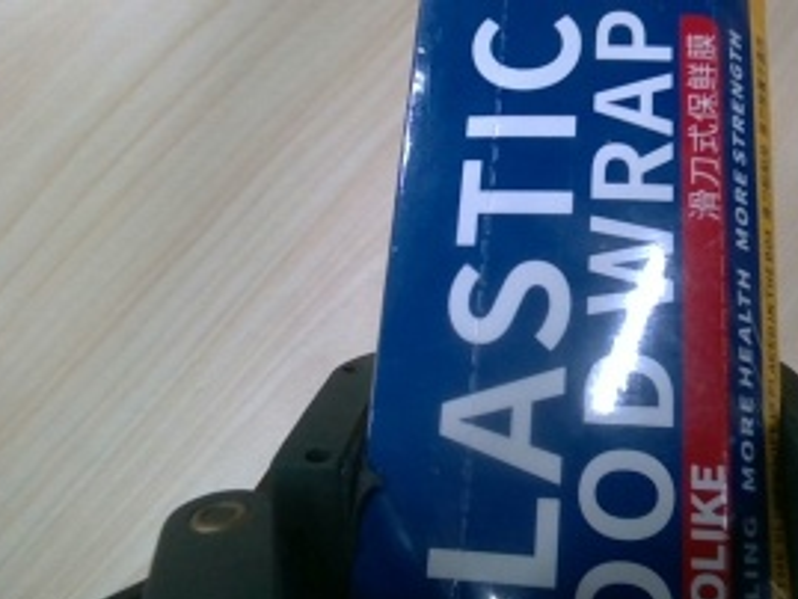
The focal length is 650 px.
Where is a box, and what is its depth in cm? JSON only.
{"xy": [568, 570], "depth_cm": 7.0}
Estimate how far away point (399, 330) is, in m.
0.080
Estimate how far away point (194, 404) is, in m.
0.213
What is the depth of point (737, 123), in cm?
8.4
